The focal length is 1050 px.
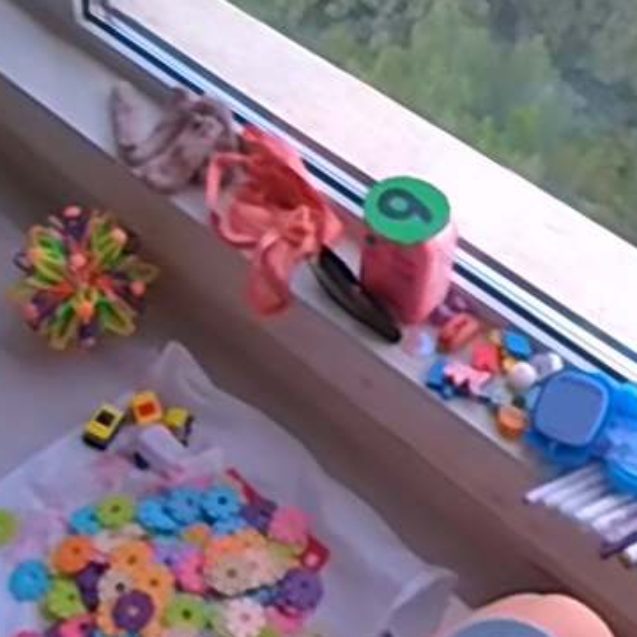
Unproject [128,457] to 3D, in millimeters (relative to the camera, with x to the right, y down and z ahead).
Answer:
(-220, 158, 1256)

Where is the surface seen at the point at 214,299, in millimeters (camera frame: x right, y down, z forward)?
(-125, -25, 1286)

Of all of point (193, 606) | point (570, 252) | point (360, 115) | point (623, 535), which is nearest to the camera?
point (623, 535)

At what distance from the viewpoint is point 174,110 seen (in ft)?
4.515

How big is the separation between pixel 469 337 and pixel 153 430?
0.390m

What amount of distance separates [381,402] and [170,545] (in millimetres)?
276

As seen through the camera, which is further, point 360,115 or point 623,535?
point 360,115

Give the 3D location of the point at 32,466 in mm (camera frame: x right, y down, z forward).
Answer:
(-331, 168, 1262)

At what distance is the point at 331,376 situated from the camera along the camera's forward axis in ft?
3.975

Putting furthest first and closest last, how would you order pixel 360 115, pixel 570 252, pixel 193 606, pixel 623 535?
pixel 360 115 > pixel 570 252 > pixel 193 606 > pixel 623 535

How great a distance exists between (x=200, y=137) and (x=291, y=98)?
6.58 inches

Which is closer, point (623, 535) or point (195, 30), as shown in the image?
point (623, 535)

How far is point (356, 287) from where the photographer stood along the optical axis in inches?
48.93

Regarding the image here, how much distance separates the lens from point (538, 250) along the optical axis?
125.2 centimetres

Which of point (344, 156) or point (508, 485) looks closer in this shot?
point (508, 485)

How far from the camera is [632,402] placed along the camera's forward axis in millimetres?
1062

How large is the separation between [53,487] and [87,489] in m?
0.040

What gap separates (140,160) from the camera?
4.368 ft

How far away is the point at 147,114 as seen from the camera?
1387 millimetres

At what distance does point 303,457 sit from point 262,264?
23.0 cm

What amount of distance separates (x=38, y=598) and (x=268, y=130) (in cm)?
59.5

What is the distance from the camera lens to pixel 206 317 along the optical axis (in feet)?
4.248

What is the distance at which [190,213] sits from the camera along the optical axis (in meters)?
1.280
